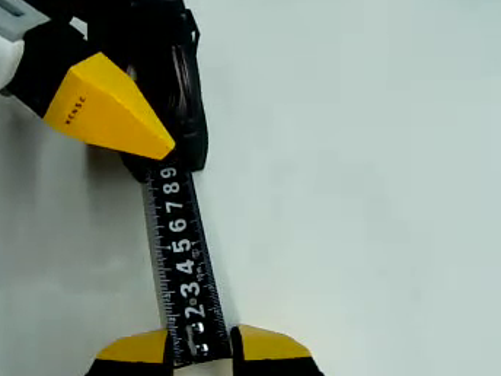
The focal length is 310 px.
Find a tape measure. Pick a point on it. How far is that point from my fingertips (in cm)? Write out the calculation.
Where the fingertips would meet: at (215, 324), depth ~ 12.5 cm
Tape measure: at (190, 300), depth ~ 11.8 cm
Forward = object depth - fingertip depth = 11.8 - 12.5 = -0.7 cm
Right of the fingertips ~ -1.1 cm
Down from the fingertips ~ -1.5 cm
Total distance = sqrt(forward**2 + right**2 + down**2) = sqrt((-0.7)**2 + (-1.1)**2 + (-1.5)**2) = 2.0 cm
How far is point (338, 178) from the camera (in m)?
0.160
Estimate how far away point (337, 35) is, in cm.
22.4
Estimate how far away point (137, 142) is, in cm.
11.4
